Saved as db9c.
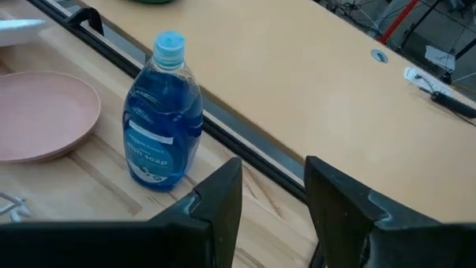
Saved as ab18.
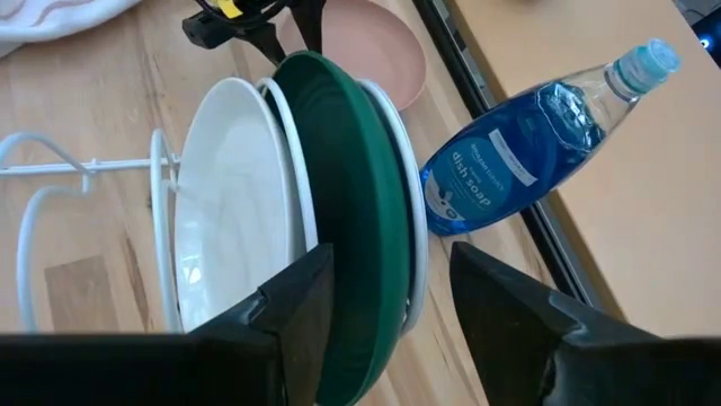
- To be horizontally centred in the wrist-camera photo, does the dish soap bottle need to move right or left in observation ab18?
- Left.
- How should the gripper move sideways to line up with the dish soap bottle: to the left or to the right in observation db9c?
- Left.
